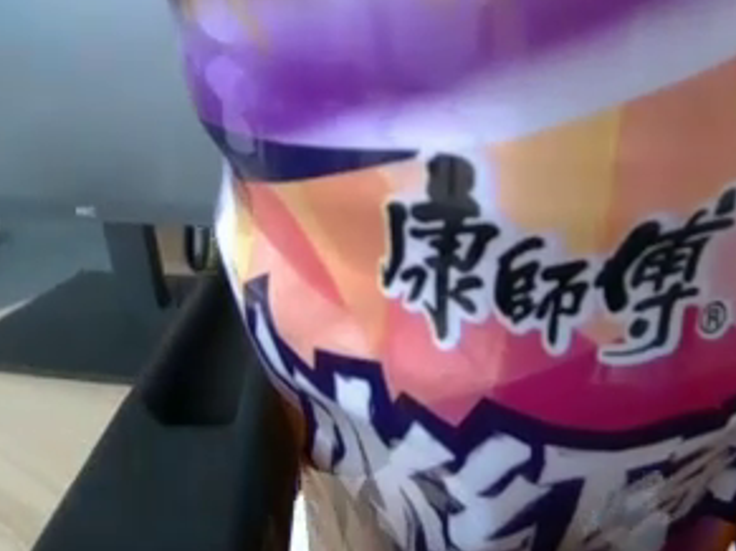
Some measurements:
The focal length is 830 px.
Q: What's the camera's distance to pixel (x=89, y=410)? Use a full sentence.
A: From where the picture was taken, pixel (x=89, y=410) is about 0.606 metres away.
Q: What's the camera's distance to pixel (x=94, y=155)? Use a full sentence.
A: From where the picture was taken, pixel (x=94, y=155) is about 0.663 metres away.
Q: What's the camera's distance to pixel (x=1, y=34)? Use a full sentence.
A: From where the picture was taken, pixel (x=1, y=34) is about 0.643 metres away.
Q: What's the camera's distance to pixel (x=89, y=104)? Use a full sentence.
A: From where the picture was taken, pixel (x=89, y=104) is about 0.652 metres away.
